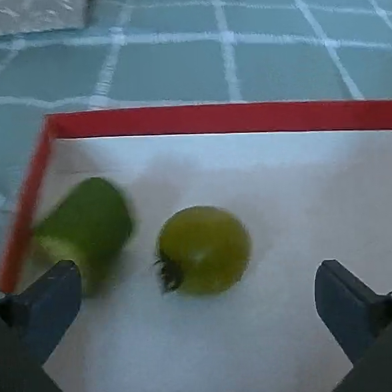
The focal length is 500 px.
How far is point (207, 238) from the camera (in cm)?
17.6
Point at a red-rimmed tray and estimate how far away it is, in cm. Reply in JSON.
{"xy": [291, 113], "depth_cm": 25.9}
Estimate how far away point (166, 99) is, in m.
0.330
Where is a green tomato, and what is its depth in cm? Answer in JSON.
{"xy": [204, 259], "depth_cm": 17.4}
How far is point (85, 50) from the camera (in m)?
0.390
